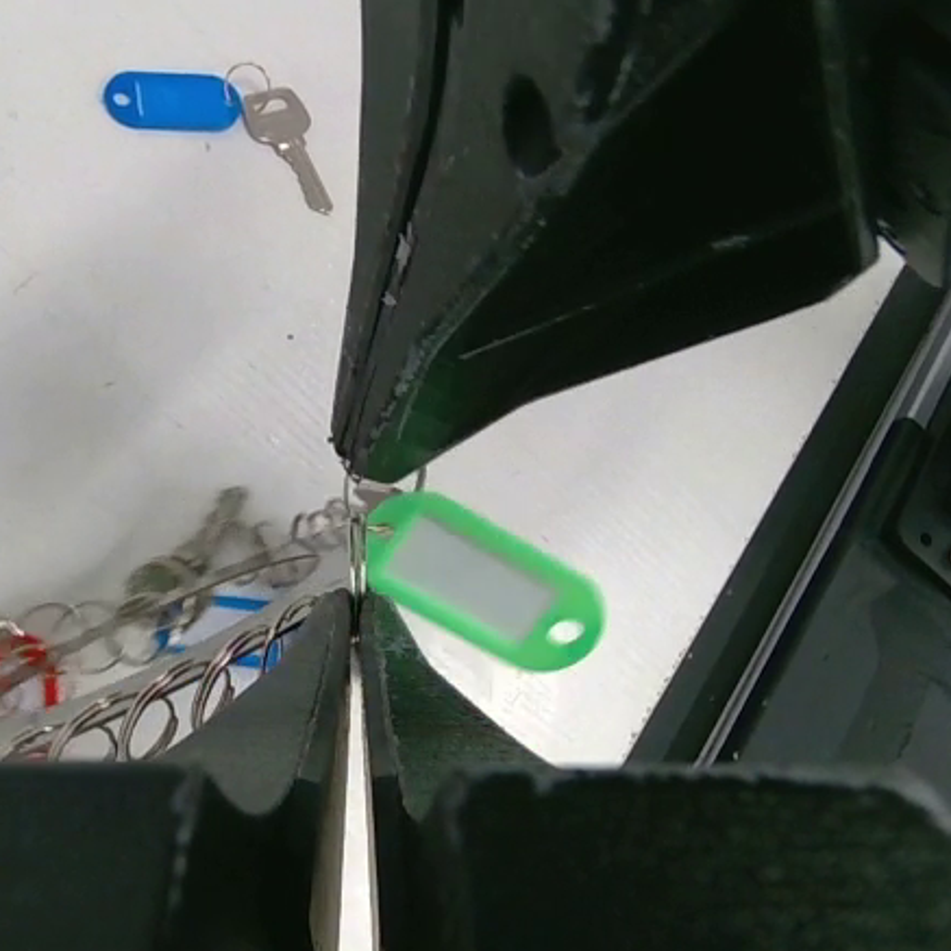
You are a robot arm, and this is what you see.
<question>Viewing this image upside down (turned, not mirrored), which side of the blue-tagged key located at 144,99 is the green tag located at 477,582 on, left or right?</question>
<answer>left</answer>
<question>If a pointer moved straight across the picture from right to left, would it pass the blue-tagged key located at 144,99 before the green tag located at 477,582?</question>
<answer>no</answer>
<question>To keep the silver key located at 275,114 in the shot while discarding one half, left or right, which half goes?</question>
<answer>right</answer>
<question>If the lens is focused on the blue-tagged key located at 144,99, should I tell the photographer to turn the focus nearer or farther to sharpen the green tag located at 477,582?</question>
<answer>nearer</answer>
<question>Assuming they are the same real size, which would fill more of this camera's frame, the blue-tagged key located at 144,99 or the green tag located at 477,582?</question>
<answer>the green tag</answer>
